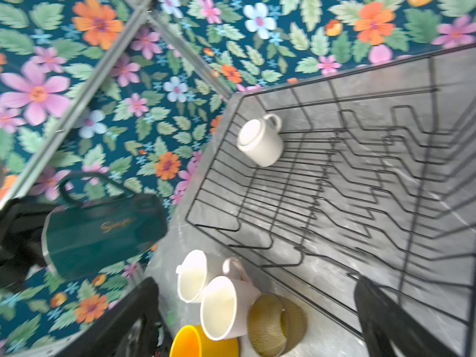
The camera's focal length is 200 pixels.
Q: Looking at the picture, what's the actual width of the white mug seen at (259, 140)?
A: approx. 10.7 centimeters
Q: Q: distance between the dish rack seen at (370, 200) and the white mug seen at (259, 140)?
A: approx. 23.1 centimeters
